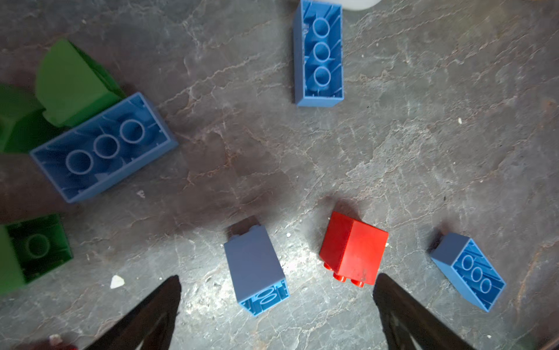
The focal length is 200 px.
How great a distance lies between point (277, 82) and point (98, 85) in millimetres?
112

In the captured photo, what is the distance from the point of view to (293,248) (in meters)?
0.17

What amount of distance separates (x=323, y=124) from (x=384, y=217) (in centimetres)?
9.9

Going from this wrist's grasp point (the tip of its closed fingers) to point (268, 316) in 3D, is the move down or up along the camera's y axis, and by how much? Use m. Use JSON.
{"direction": "down", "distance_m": 0.058}

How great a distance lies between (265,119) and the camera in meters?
0.16

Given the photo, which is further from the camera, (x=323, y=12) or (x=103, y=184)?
(x=323, y=12)

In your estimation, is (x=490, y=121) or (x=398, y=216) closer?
(x=398, y=216)

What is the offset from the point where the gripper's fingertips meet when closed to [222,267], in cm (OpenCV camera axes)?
(-4.2, 1.7, 5.8)

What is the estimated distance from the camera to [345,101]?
0.17m

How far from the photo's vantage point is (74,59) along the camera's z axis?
103 mm

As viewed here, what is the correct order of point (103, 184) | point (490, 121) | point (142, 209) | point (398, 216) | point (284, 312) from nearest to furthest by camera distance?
point (103, 184) < point (142, 209) < point (284, 312) < point (398, 216) < point (490, 121)

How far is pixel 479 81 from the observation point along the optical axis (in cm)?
20.2

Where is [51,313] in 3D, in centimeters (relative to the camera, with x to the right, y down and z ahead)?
(-14.9, 8.6, 12.9)

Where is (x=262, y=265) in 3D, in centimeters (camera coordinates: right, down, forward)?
(-1.0, 5.6, 12.8)

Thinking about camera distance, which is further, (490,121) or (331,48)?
(490,121)

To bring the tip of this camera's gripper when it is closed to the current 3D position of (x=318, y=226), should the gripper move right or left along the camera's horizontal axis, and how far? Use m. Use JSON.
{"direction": "right", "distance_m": 0.036}

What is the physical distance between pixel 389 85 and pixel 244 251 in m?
0.18

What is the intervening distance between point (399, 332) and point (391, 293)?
15mm

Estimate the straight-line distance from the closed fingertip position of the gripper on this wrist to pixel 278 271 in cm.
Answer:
3.2

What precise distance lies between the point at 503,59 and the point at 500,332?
0.28m

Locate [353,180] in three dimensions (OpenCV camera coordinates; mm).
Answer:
(67, 6, 175)

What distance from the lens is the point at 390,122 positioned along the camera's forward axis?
181mm

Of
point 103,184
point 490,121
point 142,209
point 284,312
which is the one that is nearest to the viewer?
point 103,184

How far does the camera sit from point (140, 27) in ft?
0.45

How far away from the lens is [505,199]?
215mm

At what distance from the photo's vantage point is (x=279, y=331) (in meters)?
0.16
